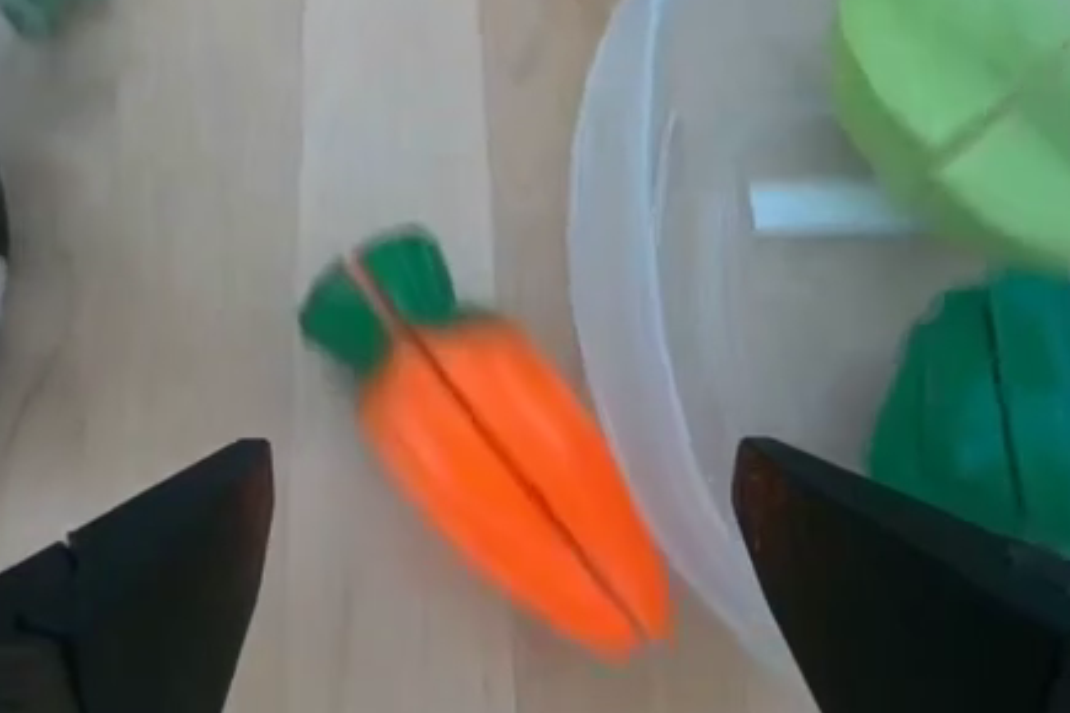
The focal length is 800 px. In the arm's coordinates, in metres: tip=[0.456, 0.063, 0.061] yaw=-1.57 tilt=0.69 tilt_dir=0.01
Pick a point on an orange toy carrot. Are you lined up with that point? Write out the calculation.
Orange toy carrot: pixel (478, 429)
Going straight down, the gripper lands at: (499, 512)
Offset right in the image ≈ -0.004 m
Offset up in the image ≈ 0.014 m
Image right, in the arm's axes = (cos(yaw), sin(yaw)) = (cos(-1.57), sin(-1.57)) = (0.001, -1.000)
Image up, in the arm's axes = (-sin(yaw), cos(yaw)) = (1.000, 0.001)
Move = offset right · image right + offset up · image up = -0.004 · (0.001, -1.000) + 0.014 · (1.000, 0.001) = (0.014, 0.004) m
Goal = tip + move = (0.456, 0.063) + (0.014, 0.004) = (0.470, 0.067) m
Length of the move = √(0.014² + 0.004²) = 0.015 m
Lined up (within 0.02 m)? 0.015 < 0.02, so yes
